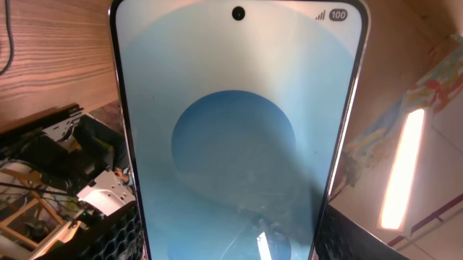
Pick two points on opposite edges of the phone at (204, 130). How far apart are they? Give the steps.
True size ≈ 7.1 cm
Edges: (126, 130), (344, 130)
Size in the image = 344 − 126 = 218 px
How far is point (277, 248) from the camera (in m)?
0.094
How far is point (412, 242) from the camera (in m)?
2.009
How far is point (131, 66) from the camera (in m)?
0.068
